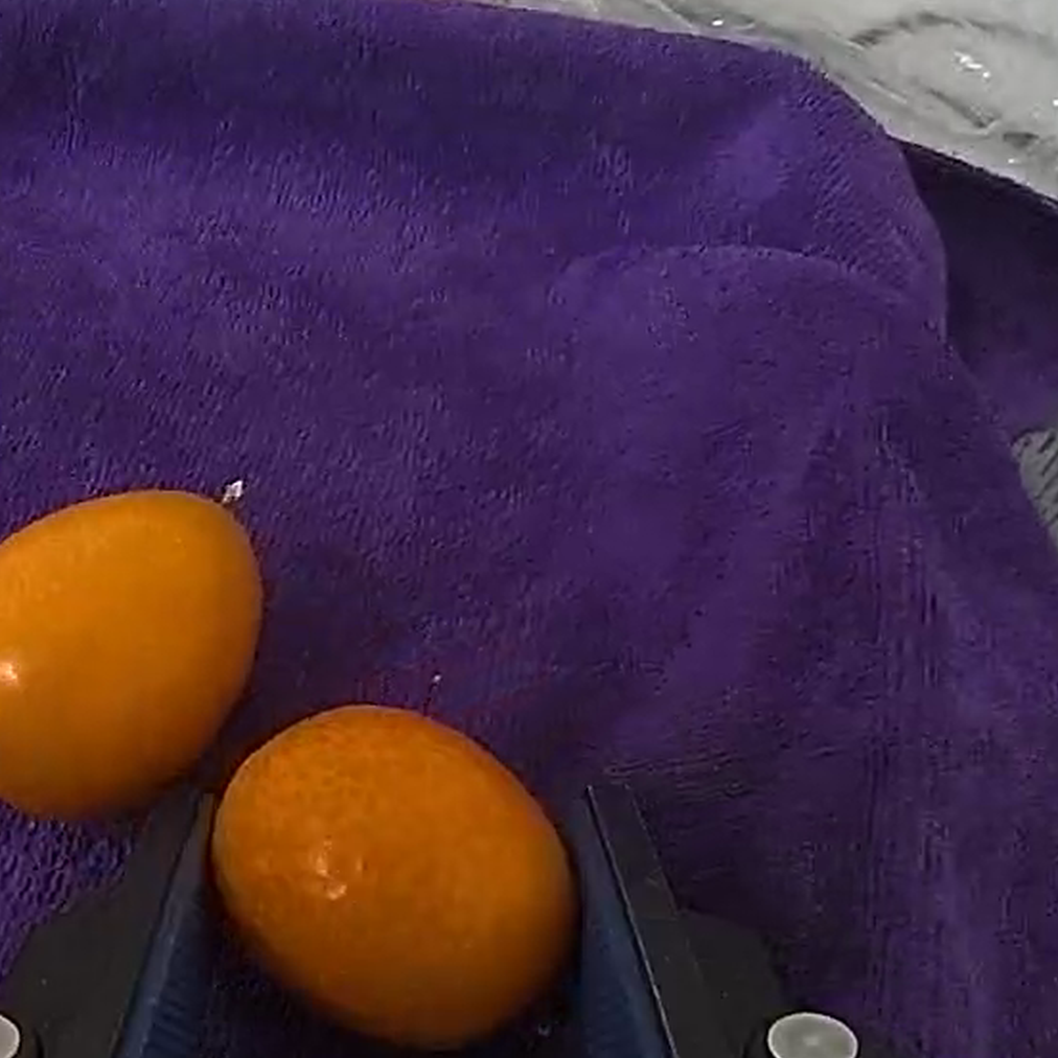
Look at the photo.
width of the kumquat? Give it in inches. Tell me briefly. -> Something like 1.4in.
Guess how far the kumquat is from the lens. Give it in inches. Tell me briefly. -> Depth: 3.9in.
